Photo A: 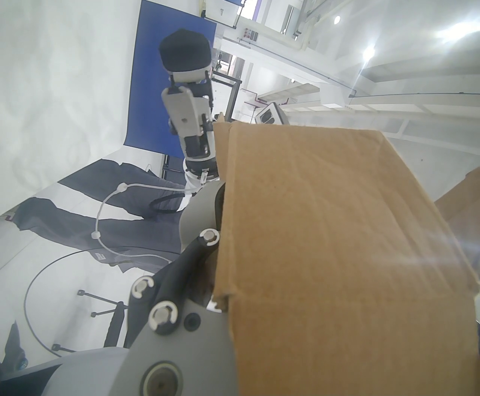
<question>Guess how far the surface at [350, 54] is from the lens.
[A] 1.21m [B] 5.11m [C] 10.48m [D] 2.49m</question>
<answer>[B] 5.11m</answer>
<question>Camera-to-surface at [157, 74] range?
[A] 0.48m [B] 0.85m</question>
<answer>[A] 0.48m</answer>
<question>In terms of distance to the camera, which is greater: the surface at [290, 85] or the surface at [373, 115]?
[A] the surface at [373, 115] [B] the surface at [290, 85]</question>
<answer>[B] the surface at [290, 85]</answer>
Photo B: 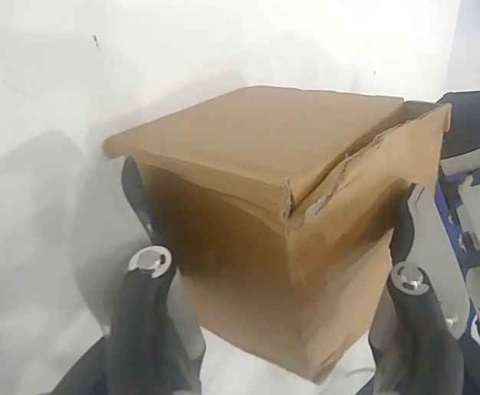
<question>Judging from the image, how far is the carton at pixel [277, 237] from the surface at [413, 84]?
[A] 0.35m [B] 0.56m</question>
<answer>[A] 0.35m</answer>
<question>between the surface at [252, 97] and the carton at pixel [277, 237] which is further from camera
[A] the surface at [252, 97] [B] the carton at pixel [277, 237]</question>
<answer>[A] the surface at [252, 97]</answer>
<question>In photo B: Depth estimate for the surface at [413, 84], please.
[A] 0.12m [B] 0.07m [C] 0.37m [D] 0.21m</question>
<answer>[C] 0.37m</answer>
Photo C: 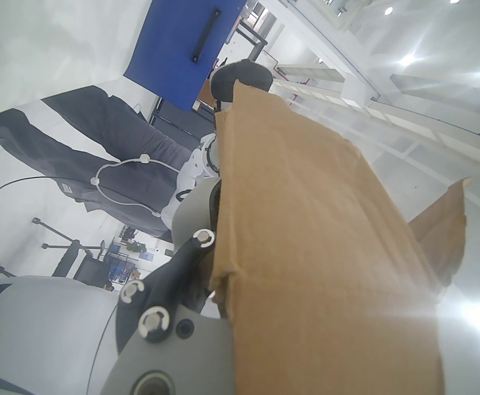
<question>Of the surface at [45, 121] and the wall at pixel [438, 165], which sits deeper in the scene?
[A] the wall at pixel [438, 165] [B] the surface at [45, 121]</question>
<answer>[A] the wall at pixel [438, 165]</answer>
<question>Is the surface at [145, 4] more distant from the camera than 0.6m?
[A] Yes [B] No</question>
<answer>[B] No</answer>
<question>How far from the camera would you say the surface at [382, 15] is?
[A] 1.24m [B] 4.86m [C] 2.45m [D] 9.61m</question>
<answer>[B] 4.86m</answer>
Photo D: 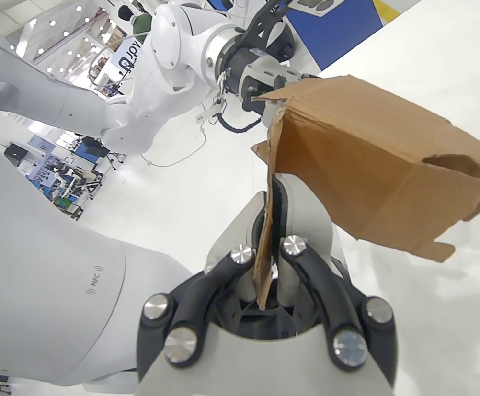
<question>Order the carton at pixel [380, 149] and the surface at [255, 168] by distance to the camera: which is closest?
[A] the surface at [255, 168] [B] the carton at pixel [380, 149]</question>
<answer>[B] the carton at pixel [380, 149]</answer>
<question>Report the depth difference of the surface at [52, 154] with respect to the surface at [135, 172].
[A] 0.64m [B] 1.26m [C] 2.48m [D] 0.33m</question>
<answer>[A] 0.64m</answer>
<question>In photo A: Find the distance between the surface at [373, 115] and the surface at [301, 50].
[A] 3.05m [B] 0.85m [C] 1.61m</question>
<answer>[A] 3.05m</answer>
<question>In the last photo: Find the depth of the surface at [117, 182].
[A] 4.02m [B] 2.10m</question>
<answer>[A] 4.02m</answer>
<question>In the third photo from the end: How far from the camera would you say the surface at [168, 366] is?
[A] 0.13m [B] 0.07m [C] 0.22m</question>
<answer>[B] 0.07m</answer>
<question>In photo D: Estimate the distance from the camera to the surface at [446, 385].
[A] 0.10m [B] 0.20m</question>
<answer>[B] 0.20m</answer>
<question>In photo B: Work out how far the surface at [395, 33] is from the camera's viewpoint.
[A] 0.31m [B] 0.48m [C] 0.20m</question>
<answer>[A] 0.31m</answer>
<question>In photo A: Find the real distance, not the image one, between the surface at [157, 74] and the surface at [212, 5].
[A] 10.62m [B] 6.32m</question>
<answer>[B] 6.32m</answer>
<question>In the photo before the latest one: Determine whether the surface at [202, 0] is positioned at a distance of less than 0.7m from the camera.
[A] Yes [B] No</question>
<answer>[A] Yes</answer>
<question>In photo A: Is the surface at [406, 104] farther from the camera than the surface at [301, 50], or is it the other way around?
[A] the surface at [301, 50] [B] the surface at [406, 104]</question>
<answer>[A] the surface at [301, 50]</answer>
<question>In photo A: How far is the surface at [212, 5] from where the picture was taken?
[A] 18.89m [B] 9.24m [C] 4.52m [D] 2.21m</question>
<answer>[C] 4.52m</answer>
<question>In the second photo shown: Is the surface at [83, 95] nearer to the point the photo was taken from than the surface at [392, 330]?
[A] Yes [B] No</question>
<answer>[B] No</answer>
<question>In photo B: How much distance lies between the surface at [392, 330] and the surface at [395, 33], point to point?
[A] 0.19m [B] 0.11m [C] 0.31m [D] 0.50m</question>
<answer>[C] 0.31m</answer>
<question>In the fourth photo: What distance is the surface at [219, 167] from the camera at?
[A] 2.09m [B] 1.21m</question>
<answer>[A] 2.09m</answer>
